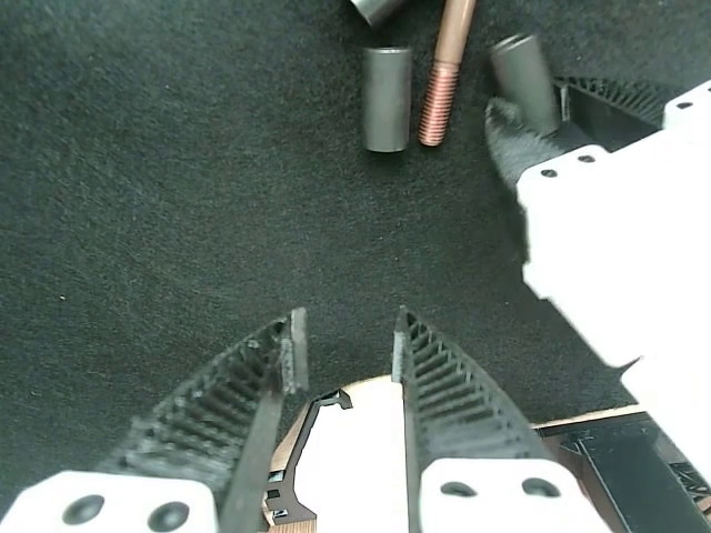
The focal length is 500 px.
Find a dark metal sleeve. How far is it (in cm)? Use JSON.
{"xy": [386, 66], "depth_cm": 16.3}
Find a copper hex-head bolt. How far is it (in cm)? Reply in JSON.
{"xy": [436, 127], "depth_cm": 18.3}
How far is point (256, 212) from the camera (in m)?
0.203
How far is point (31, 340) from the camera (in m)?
0.232
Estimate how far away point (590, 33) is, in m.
0.174
